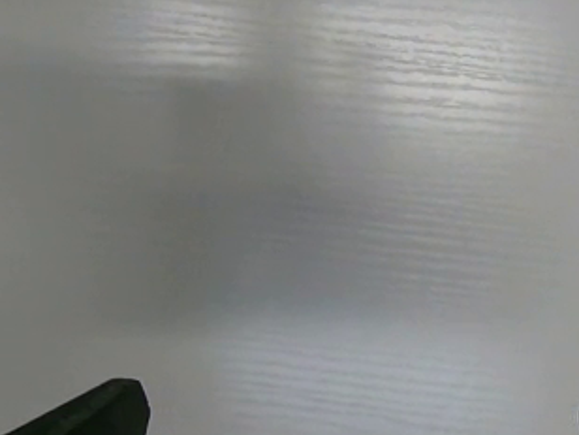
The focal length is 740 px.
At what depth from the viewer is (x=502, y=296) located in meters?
0.293

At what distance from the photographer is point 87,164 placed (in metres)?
0.276

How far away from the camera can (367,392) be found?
0.302 metres

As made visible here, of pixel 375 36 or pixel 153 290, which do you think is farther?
pixel 153 290

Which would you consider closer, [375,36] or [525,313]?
[375,36]

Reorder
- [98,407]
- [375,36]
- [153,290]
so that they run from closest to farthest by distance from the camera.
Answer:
1. [98,407]
2. [375,36]
3. [153,290]

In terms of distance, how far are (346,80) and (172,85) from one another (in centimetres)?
6.1

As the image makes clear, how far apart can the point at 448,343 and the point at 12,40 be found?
0.195 meters

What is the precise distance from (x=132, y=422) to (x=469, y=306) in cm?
18.0

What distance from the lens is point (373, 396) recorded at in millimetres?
302

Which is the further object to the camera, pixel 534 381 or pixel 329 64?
pixel 534 381

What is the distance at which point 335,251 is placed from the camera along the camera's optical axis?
28.6cm

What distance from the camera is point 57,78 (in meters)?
0.268

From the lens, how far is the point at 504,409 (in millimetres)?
305

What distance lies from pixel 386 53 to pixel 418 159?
40mm

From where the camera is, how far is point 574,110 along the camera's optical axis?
27.5cm

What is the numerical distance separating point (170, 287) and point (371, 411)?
0.320 feet

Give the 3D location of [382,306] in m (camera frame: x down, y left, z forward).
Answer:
(0.035, -0.037, 0.292)

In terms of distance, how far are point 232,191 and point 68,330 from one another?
3.30 inches

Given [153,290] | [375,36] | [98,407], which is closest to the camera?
[98,407]

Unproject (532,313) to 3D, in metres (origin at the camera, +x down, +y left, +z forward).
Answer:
(0.039, -0.100, 0.295)

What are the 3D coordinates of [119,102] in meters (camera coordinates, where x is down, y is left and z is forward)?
(-0.039, 0.059, 0.271)

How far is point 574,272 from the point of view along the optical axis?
0.954ft
